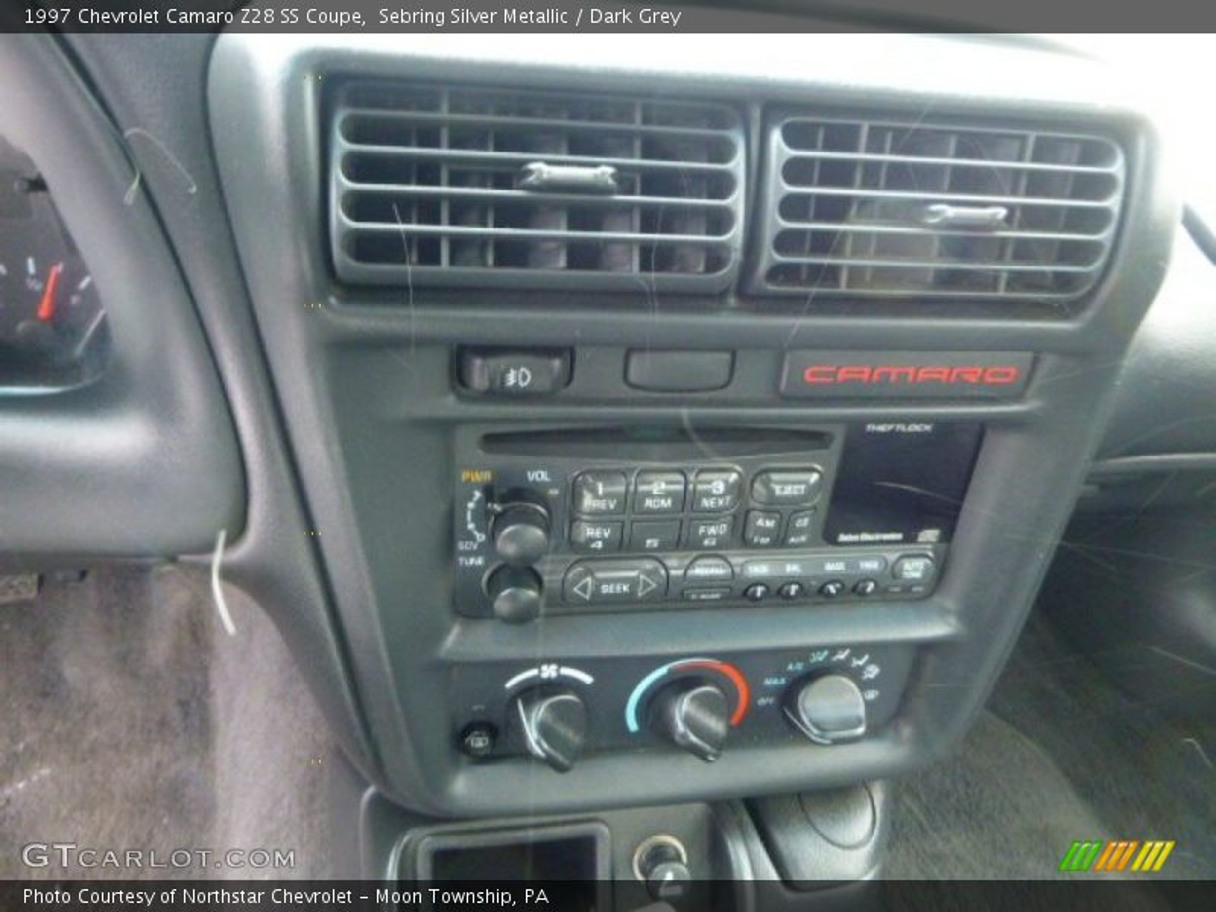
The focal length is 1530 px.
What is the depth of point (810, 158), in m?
0.518
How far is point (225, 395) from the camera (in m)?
0.555
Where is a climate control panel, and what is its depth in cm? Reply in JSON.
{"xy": [674, 704], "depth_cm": 61.5}
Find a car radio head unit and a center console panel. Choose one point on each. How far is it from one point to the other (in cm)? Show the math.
Car radio head unit: pixel (704, 514), depth ≈ 58.4 cm
Center console panel: pixel (687, 468), depth ≈ 57.7 cm
Difference in the image plane ≈ 1.9 cm
Depth difference = 58.4 - 57.7 = 0.7 cm
Straight-line distance = √(difference in the image plane² + depth difference²) = √(1.9² + 0.7²) = 2.0 cm
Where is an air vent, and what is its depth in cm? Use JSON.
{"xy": [532, 189], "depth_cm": 49.8}
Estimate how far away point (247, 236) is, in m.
0.511
